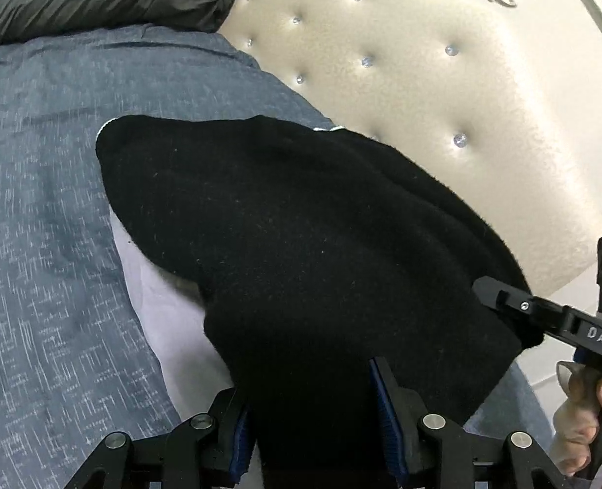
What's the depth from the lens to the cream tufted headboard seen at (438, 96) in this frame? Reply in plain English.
The cream tufted headboard seen at (438, 96) is at a depth of 363mm.
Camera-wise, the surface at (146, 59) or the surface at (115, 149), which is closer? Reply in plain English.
Between the surface at (146, 59) and the surface at (115, 149), the one closer to the camera is the surface at (115, 149).
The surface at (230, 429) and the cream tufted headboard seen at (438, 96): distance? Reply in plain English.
As the crow flies, the surface at (230, 429) to the cream tufted headboard seen at (438, 96) is 449mm.
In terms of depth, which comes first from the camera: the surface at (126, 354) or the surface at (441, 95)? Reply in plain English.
Looking at the surface at (126, 354) and the surface at (441, 95), the camera sits closer to the surface at (126, 354).
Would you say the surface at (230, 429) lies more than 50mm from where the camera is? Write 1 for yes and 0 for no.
1
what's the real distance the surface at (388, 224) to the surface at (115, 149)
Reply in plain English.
The segment joining the surface at (388, 224) and the surface at (115, 149) has a length of 200mm.
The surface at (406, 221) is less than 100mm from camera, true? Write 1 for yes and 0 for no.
0
